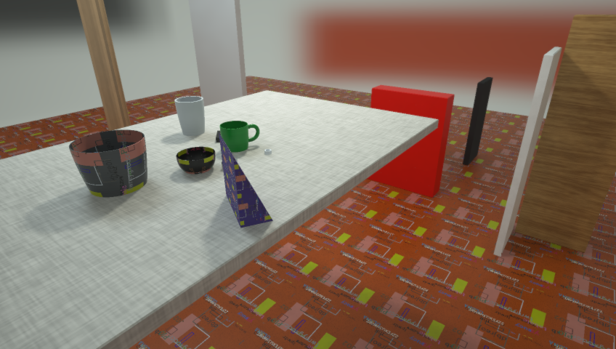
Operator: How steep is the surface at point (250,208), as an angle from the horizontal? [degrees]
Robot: 90°
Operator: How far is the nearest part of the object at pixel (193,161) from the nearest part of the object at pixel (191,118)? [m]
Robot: 0.19 m
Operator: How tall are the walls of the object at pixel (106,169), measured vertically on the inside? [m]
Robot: 0.09 m
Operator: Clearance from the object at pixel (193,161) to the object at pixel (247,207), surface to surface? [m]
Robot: 0.11 m
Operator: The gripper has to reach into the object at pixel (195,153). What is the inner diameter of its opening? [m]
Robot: 0.08 m
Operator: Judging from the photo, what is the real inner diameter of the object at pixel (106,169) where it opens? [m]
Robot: 0.13 m
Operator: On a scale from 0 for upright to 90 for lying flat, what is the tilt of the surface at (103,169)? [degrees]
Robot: 7°
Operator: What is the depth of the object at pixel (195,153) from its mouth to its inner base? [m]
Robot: 0.03 m
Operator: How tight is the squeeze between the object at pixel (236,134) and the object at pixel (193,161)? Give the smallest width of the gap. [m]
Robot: 0.07 m
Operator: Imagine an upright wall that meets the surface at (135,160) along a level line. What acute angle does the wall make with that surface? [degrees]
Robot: 6°
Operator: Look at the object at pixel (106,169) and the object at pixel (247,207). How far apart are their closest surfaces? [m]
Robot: 0.17 m
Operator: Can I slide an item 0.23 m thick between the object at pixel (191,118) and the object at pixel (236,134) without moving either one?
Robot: no
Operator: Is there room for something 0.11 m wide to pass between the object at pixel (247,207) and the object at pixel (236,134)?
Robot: yes
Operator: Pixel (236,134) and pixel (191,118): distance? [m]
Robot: 0.19 m
